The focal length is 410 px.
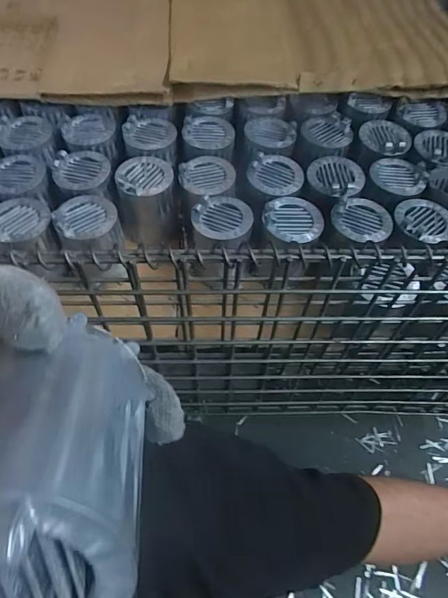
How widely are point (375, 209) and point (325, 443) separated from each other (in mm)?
433

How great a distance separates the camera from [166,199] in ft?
2.002

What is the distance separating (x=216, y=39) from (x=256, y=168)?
29.1 centimetres

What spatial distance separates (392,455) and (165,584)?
50.5 centimetres

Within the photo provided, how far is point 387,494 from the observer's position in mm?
533

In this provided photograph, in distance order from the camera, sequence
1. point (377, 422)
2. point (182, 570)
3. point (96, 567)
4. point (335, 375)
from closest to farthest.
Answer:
point (96, 567) → point (182, 570) → point (335, 375) → point (377, 422)

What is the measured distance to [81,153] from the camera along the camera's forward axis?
64.3cm

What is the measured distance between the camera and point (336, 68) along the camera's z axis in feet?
2.236

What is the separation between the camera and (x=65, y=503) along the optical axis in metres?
0.127

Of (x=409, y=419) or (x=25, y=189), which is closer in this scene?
(x=25, y=189)

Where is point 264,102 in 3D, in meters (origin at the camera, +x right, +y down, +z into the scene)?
(0.069, -0.331, 0.699)

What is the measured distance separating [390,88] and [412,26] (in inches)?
5.77

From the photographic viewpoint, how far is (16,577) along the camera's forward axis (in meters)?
0.144

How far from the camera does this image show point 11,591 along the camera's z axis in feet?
0.479

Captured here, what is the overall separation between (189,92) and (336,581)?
0.825 meters

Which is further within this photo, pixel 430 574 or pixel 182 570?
pixel 430 574

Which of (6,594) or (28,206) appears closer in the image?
(6,594)

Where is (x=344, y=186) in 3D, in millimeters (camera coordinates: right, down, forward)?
(172, -159, 589)

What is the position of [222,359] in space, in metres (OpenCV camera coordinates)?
(-0.001, 0.080, 0.545)

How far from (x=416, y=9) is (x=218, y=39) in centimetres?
35.2

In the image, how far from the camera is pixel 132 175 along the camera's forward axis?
0.621m

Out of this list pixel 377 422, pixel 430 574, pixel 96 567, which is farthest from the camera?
pixel 377 422

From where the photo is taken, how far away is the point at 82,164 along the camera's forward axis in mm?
631
